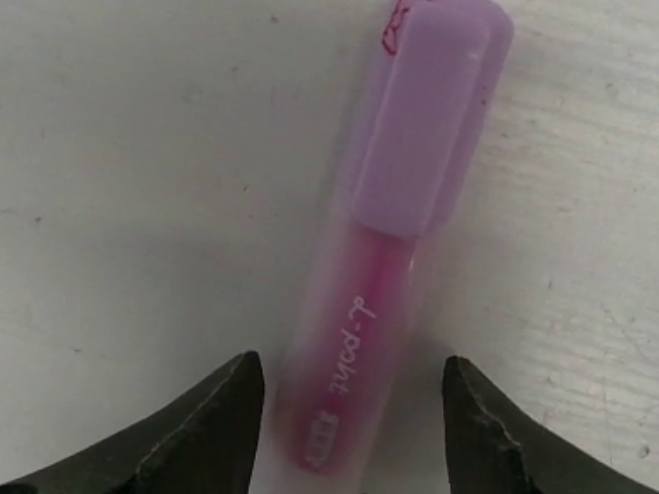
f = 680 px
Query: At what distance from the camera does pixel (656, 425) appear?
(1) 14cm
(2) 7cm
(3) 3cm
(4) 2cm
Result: 1
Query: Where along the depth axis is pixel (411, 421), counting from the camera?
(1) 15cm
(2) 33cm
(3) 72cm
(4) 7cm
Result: 1
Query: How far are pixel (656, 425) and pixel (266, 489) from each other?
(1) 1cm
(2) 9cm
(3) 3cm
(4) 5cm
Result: 2
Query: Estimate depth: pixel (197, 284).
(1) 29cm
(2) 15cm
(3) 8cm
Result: 2
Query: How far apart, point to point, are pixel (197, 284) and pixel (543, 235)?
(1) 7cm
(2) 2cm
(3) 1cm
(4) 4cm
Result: 1
